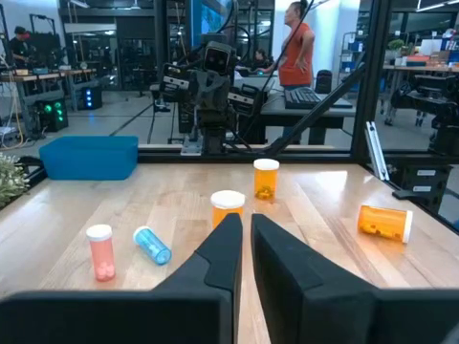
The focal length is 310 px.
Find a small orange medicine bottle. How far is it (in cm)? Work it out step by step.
Pixel: (384, 223)
Edge pixels: (383, 236), (386, 209)
Size in pixels = √((386 - 383)² + (236 - 209)²) = 27 px
True size ≈ 3.9 cm
Depth = focal length × true size / size in pixels = 310 × 3.9 / 27 = 44.8 cm
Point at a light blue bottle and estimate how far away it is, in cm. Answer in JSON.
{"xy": [153, 247], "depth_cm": 38.9}
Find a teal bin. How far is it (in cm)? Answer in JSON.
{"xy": [80, 158], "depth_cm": 62.6}
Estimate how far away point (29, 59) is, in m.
3.933
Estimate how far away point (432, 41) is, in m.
4.033
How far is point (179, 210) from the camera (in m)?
0.522
